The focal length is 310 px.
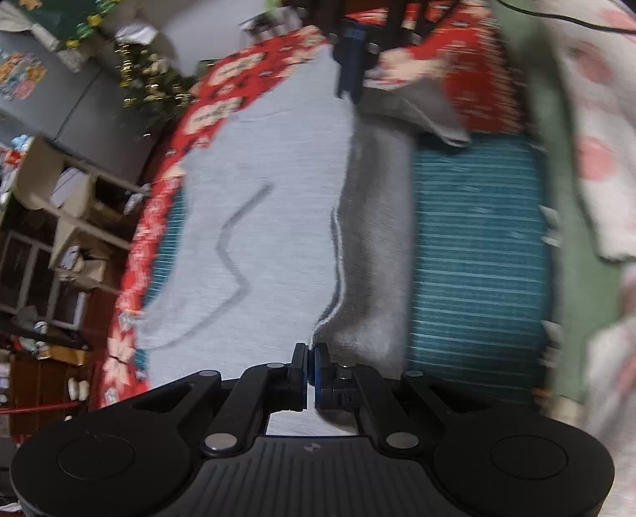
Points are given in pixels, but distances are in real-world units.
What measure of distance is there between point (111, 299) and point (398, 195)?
5.281 ft

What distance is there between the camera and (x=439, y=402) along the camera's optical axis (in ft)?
0.236

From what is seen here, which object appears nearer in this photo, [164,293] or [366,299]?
[366,299]

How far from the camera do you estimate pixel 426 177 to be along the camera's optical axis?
252mm

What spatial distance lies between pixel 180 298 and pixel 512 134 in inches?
15.27

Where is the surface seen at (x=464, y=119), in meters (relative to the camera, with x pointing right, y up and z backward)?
(0.142, 0.137, -0.253)

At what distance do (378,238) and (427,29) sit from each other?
14.4 centimetres

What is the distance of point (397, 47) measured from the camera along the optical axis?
146 mm

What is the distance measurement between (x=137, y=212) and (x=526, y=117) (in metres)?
1.704

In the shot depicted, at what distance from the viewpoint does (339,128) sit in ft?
1.030

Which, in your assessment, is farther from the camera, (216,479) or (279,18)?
(279,18)

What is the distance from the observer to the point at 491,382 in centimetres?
17.8

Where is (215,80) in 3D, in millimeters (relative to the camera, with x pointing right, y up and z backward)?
(-202, 360, -519)

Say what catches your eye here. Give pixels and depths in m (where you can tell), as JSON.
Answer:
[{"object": "gray shirt", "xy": [268, 223], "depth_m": 0.311}, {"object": "fuzzy white robe", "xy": [595, 157]}]

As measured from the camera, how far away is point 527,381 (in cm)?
16.8

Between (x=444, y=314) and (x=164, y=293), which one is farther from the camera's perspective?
(x=164, y=293)

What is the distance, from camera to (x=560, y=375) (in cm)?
17.6

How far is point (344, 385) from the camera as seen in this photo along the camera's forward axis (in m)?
0.098
